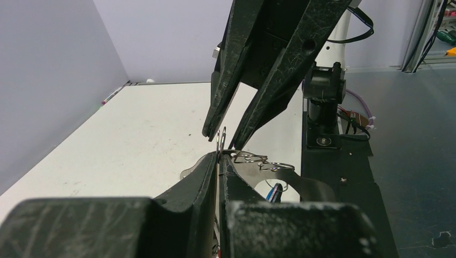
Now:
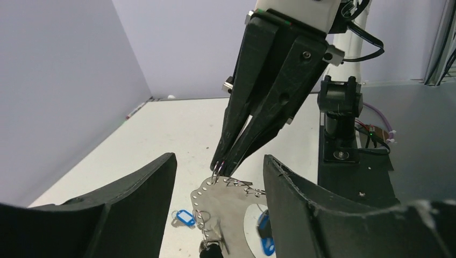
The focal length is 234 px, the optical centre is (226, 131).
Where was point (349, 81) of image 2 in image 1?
[334, 67]
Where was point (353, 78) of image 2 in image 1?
[338, 64]
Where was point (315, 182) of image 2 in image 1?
[298, 168]
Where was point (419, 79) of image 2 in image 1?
[397, 66]
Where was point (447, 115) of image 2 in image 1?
[422, 102]
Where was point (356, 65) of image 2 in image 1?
[341, 51]
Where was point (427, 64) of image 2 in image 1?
[405, 51]
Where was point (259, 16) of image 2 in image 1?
moved
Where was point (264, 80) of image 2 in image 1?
moved
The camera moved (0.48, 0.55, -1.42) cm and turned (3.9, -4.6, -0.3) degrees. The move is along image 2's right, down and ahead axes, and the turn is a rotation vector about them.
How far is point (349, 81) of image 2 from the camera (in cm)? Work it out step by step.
Same point in image 1: (334, 67)
Lens distortion: small
Without the rotation = (334, 67) rotated by (-3.9, 4.6, 0.3) degrees = (356, 82)
Parallax in x = 356 - 349 = 7 px, too small to triangulate
Depth: about 45.3 cm
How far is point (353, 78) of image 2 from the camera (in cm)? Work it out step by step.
Same point in image 1: (338, 64)
Lens distortion: small
Without the rotation = (338, 64) rotated by (-3.9, 4.6, 0.3) degrees = (360, 79)
Parallax in x = 360 - 353 = 7 px, too small to triangulate
Depth: about 44.9 cm
